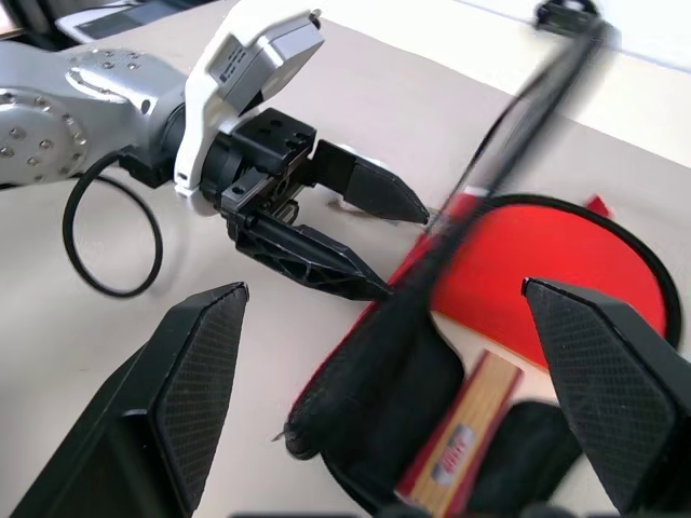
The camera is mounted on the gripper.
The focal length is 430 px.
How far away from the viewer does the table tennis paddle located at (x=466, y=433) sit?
Roughly 234 millimeters
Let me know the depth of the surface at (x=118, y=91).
Roughly 213 millimeters
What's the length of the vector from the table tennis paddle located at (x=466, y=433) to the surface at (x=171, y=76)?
Roughly 253 millimeters
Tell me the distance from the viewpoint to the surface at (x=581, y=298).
Roughly 82 millimeters
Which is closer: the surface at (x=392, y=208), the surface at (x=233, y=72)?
The surface at (x=233, y=72)
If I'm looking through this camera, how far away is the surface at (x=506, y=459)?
Roughly 227 millimeters
